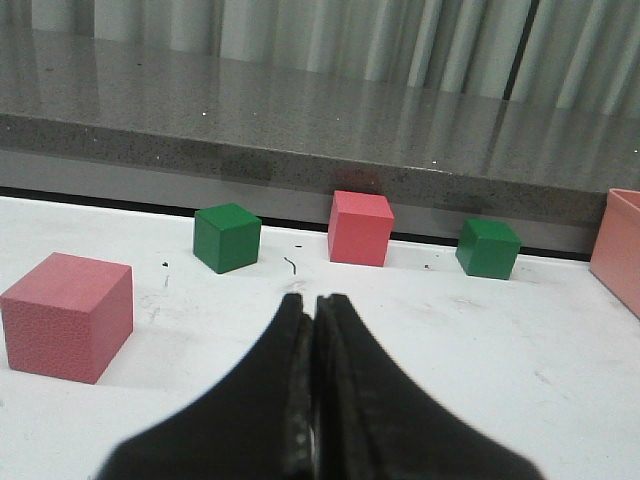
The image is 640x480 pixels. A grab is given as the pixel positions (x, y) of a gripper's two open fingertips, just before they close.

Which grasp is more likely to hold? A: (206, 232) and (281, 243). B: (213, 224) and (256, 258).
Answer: B

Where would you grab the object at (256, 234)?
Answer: [[186, 241], [264, 242]]

